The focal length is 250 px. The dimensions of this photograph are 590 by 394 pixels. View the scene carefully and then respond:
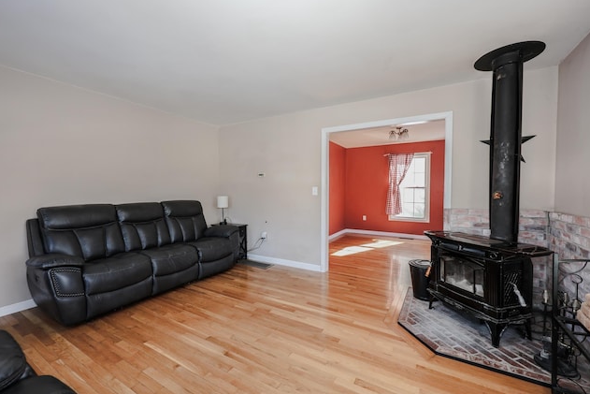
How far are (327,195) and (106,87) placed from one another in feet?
10.3

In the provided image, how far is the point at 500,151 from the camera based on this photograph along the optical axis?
214 centimetres

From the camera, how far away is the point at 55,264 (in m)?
2.16

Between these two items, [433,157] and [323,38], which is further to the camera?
[433,157]

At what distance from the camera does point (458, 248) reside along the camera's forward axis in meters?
2.26

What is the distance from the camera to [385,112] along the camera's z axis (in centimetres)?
332

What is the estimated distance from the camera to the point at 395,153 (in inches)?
250

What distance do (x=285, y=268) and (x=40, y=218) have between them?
3003mm

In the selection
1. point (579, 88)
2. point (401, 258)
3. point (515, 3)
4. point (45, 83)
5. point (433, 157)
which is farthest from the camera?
point (433, 157)

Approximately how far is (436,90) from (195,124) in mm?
3760

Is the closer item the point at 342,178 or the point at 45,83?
the point at 45,83

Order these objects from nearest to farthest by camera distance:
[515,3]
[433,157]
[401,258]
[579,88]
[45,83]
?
[515,3] → [579,88] → [45,83] → [401,258] → [433,157]

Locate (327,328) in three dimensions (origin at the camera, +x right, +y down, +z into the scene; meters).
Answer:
(0.30, 1.19, 2.31)

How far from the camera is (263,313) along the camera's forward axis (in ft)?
8.47

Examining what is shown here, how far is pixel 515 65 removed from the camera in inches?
83.0

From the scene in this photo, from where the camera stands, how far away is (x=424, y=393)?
1574 millimetres

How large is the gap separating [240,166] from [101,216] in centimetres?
225

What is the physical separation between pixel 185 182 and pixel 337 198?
3741mm

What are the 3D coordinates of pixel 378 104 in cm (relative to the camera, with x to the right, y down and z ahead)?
(111, -123, 337)

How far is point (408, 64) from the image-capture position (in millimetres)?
2437

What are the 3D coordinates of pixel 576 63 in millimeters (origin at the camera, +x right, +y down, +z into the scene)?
(2370, -1125, 2130)

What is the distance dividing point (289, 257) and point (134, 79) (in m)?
3.15

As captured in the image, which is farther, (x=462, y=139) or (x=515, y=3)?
(x=462, y=139)
